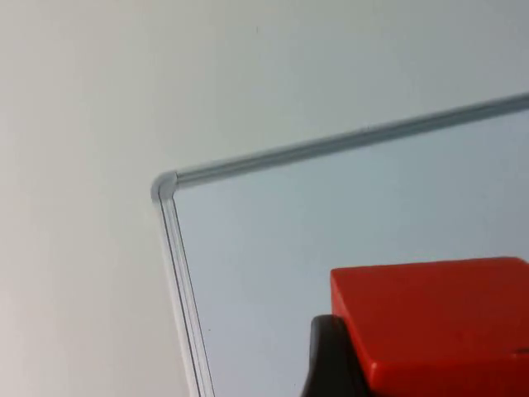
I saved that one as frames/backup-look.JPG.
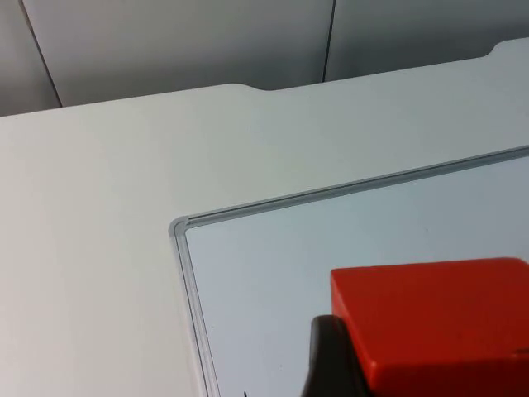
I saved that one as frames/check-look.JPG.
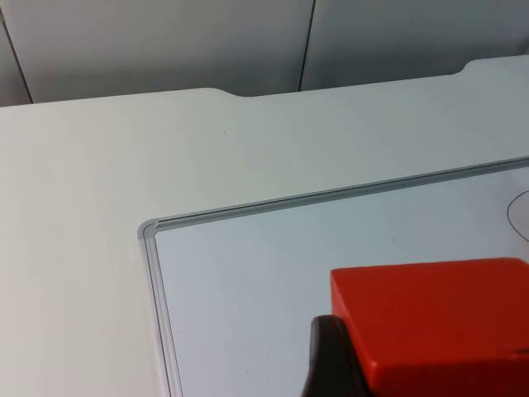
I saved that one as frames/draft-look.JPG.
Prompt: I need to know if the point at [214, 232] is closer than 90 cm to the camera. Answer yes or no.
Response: yes

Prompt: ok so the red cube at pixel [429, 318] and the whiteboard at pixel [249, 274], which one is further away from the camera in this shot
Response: the whiteboard

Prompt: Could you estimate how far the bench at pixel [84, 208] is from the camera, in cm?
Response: 56.0 cm

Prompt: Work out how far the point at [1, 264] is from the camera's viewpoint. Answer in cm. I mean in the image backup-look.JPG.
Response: 40.2 cm

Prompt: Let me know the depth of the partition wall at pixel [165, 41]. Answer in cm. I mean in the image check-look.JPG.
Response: 69.4 cm

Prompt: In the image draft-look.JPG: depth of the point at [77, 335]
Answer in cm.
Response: 46.6 cm

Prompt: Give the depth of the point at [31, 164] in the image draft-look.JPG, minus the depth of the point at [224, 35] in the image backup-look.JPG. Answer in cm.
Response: 10.3 cm

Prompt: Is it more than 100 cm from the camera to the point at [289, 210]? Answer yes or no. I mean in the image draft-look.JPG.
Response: no

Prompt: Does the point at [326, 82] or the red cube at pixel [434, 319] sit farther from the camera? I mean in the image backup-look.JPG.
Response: the point at [326, 82]

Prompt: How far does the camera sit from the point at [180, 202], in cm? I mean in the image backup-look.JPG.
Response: 42.4 cm

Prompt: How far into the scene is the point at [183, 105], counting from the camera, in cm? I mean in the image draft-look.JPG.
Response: 68.6 cm

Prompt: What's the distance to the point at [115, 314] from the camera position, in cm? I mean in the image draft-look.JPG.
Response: 48.2 cm

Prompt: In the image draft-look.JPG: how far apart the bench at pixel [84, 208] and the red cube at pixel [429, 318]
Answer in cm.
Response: 51.1 cm

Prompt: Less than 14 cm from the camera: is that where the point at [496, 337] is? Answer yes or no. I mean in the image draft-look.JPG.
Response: yes

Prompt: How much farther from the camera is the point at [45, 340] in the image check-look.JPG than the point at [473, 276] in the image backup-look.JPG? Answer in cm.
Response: 34.9 cm

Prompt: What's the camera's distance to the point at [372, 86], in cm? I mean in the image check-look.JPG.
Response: 71.9 cm

